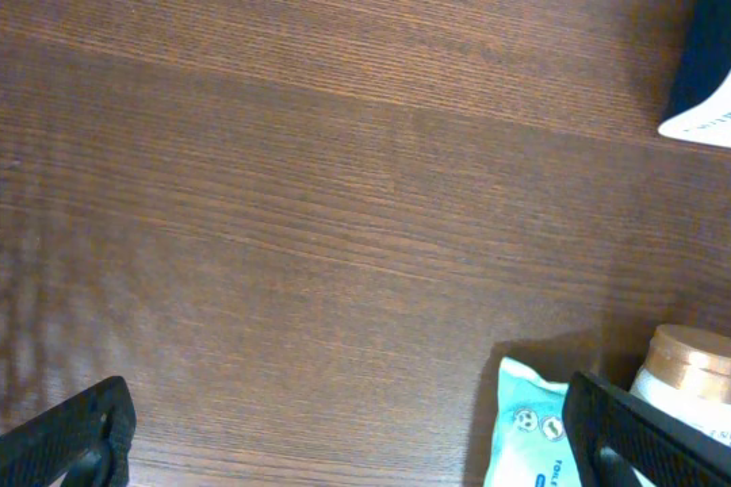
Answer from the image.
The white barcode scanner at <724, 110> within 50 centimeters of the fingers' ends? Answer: yep
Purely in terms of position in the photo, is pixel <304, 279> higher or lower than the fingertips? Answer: higher
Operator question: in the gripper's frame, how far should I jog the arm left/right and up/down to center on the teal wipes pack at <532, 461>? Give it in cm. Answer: 10.9 centimeters to the right, then 16.1 centimeters down
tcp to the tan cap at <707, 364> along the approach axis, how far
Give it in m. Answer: 0.114 meters
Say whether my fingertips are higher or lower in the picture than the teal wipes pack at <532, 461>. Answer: higher
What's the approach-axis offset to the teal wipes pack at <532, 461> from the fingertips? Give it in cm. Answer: 10.7 centimeters
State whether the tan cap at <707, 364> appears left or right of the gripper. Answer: right
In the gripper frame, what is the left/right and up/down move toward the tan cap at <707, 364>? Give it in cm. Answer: 19.5 centimeters to the right, then 9.2 centimeters down
